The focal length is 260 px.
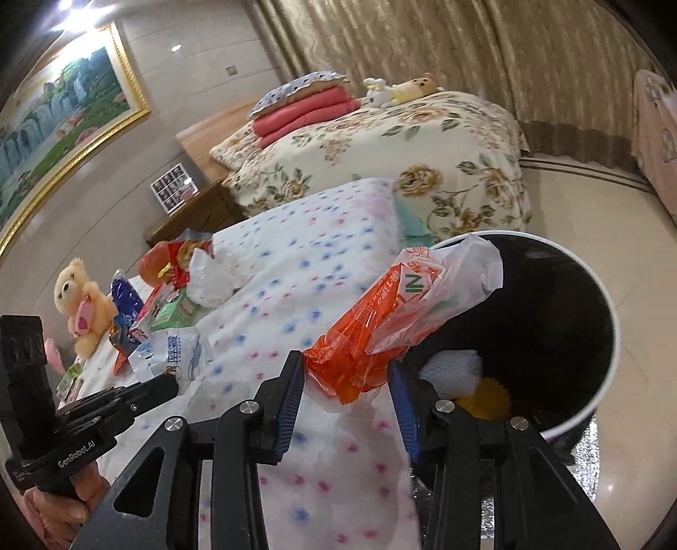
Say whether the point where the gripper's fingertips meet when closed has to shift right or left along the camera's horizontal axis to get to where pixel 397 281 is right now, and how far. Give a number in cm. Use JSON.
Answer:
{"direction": "right", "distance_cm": 1.9}

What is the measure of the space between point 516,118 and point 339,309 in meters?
1.845

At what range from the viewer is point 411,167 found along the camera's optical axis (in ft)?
2.448

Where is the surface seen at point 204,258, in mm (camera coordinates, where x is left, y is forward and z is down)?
(155, 257, -36)

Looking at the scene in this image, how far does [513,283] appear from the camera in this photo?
0.772ft

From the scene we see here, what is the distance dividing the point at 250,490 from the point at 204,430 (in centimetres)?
3.0

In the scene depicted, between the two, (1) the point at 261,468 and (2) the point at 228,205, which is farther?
(2) the point at 228,205

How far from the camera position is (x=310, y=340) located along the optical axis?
195mm

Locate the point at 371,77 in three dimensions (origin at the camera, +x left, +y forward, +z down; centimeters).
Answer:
(-20.2, 145.8, -159.4)

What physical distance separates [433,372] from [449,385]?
24mm

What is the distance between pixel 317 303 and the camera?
0.714 ft

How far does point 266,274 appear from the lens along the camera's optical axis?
278mm

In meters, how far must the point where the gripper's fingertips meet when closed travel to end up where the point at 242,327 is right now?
0.144

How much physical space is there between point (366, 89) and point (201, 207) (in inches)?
56.38

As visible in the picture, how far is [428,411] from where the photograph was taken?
0.076 meters

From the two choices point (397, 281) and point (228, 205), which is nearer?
point (397, 281)

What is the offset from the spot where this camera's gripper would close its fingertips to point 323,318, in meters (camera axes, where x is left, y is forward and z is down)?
(0.017, 0.075, -0.015)

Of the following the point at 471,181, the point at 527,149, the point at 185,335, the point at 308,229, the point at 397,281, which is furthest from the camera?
the point at 527,149

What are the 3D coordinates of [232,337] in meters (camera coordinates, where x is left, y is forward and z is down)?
(0.106, 0.230, 0.045)

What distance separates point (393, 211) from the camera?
1.118 ft

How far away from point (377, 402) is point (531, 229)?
1.015m

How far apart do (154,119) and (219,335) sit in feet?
6.005

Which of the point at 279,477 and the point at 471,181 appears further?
the point at 471,181

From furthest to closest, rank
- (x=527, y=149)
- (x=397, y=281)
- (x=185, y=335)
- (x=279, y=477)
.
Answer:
(x=527, y=149) > (x=185, y=335) > (x=279, y=477) > (x=397, y=281)

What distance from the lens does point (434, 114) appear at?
66.9 cm

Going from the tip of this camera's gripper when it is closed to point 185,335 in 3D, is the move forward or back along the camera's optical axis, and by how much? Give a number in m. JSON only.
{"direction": "forward", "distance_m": 0.037}

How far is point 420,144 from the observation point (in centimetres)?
69.5
